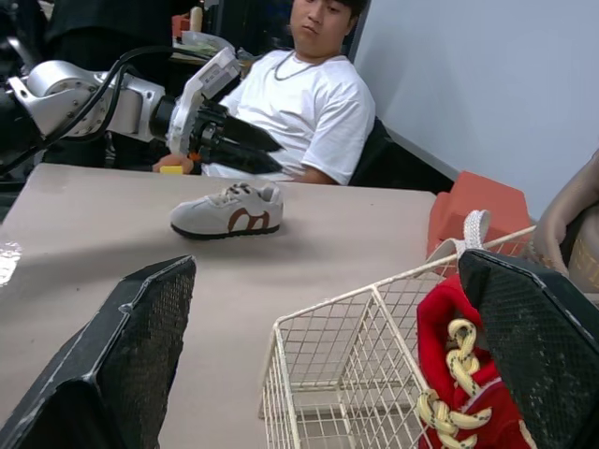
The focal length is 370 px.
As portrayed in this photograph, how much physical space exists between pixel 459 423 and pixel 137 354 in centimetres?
14.6

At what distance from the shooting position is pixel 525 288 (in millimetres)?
74

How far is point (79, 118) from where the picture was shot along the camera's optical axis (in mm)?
348

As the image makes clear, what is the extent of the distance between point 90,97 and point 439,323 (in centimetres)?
37.1

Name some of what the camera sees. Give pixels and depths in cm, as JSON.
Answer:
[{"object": "white T-shirt", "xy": [299, 103], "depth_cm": 91.8}]

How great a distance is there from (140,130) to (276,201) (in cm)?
19.6

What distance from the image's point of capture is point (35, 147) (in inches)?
13.57

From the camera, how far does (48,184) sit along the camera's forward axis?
0.526 meters

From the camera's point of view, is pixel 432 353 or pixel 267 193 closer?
pixel 432 353

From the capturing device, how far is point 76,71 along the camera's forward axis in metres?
0.357

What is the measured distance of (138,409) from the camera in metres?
0.066

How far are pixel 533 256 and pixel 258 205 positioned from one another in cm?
35.8

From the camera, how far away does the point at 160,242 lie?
18.09 inches

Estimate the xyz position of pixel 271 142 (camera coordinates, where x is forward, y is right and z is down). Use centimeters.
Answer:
(47.4, -3.1, -11.2)

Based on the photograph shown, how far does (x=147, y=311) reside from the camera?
7.1cm

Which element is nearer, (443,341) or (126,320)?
(126,320)

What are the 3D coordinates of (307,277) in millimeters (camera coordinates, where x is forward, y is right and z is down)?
(464, 15, 61)

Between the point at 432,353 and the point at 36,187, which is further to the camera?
the point at 36,187
